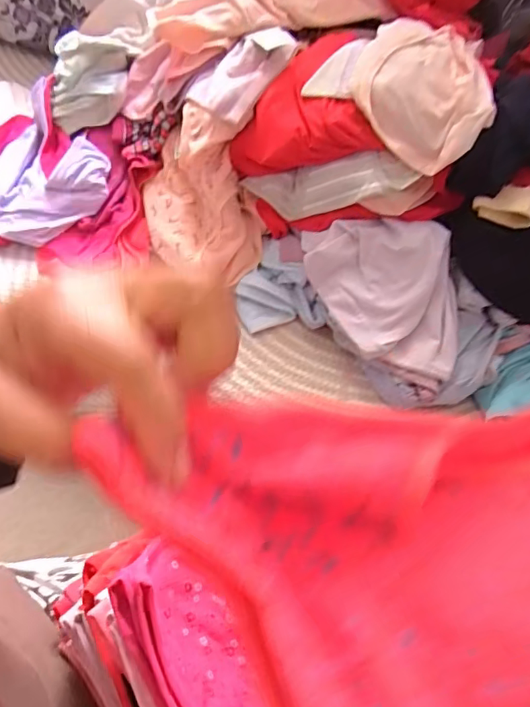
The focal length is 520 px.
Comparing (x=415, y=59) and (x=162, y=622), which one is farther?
(x=415, y=59)

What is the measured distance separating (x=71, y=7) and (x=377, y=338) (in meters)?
0.71

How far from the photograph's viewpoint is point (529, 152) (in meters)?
0.49

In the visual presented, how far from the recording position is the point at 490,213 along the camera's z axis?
0.53 metres

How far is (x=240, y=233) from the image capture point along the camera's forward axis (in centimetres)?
62.0

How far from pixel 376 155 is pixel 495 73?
6.74 inches

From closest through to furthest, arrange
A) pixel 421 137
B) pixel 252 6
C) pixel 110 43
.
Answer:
pixel 421 137 → pixel 252 6 → pixel 110 43

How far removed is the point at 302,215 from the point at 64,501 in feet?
1.98

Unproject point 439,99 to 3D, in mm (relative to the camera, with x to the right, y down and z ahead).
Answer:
(175, -256, 523)

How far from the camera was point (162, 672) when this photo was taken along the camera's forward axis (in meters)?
0.26

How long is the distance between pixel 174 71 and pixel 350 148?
0.797ft

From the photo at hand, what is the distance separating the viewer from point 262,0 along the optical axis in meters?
0.61

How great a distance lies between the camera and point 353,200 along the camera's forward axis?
55.8 cm

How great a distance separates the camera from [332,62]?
575mm

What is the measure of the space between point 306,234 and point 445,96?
196mm

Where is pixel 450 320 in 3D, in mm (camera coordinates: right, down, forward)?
(198, -35, 554)

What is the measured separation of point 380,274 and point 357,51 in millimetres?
251

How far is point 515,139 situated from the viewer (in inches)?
19.51

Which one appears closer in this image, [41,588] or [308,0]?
[41,588]

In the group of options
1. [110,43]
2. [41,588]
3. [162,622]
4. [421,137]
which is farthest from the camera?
[110,43]

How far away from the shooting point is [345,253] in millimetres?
574

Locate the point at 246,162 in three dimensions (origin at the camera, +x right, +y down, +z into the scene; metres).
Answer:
(-0.022, -0.219, 0.596)
